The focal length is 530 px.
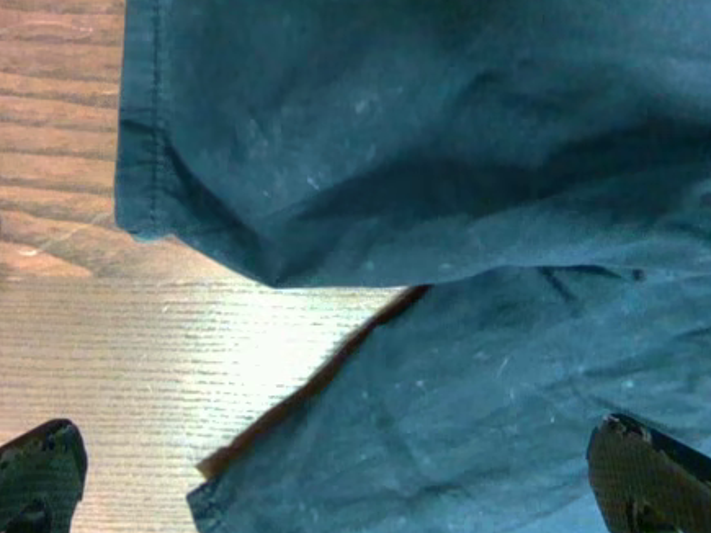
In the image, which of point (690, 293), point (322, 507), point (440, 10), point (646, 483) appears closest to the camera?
point (646, 483)

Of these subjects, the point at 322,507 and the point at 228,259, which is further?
the point at 322,507

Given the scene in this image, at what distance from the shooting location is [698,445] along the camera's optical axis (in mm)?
222

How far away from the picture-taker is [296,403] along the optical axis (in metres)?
0.216

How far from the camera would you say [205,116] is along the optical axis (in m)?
0.188

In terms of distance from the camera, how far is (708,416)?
21.9 cm

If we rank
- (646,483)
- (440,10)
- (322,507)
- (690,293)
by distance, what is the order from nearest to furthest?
1. (646,483)
2. (440,10)
3. (690,293)
4. (322,507)

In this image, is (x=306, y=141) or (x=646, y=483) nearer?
(x=646, y=483)

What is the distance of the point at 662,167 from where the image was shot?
0.192m

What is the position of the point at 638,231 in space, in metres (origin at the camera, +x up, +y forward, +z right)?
(0.012, 0.189, 0.099)

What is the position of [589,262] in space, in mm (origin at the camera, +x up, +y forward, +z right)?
(2, 195, 85)

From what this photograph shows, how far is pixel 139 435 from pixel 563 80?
8.44 inches

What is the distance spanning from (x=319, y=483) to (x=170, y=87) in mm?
168

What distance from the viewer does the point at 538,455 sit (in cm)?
22.2

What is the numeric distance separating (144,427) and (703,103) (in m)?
0.247

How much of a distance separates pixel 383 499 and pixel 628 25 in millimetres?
204

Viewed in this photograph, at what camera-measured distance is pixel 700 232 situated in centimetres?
18.9

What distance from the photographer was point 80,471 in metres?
0.095

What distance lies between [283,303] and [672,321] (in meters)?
0.151

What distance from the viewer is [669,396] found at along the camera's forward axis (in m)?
0.216

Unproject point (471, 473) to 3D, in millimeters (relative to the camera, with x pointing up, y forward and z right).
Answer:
(-86, 224, 48)

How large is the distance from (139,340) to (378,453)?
0.353 ft
